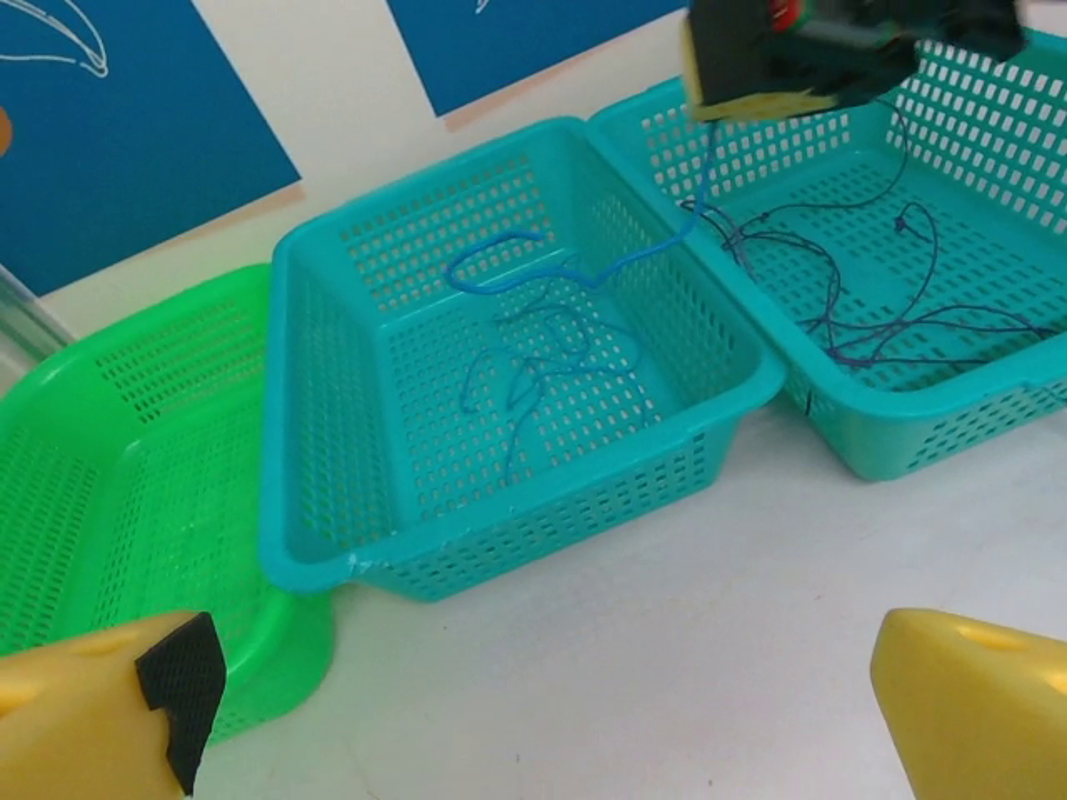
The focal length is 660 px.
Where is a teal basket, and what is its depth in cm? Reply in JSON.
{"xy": [405, 487], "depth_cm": 43.9}
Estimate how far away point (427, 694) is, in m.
0.346
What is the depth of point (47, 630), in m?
0.433
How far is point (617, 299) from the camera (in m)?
0.486
